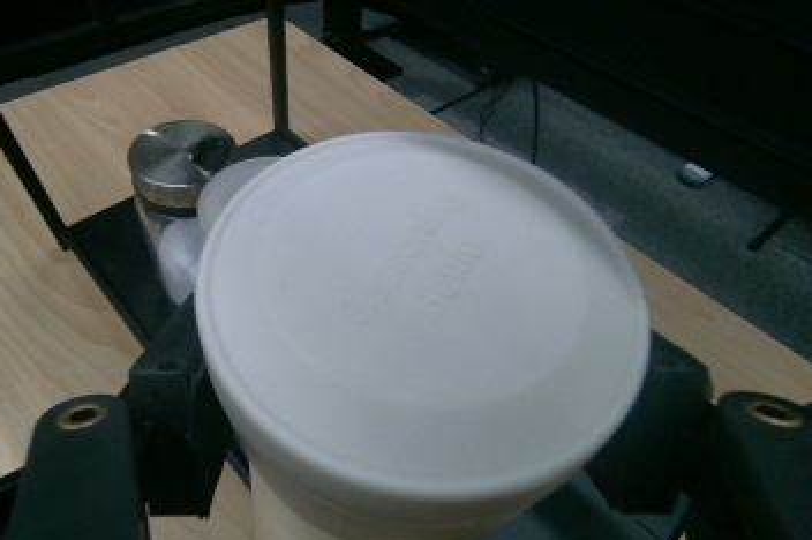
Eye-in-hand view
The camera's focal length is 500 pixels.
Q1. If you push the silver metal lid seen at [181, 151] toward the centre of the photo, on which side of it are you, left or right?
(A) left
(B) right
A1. A

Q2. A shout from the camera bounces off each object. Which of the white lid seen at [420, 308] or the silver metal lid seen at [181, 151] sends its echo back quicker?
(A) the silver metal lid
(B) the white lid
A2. B

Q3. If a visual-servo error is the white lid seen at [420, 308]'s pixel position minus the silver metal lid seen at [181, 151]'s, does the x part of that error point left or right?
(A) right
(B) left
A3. A

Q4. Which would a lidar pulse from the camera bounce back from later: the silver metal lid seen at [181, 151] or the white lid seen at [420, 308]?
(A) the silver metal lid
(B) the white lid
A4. A

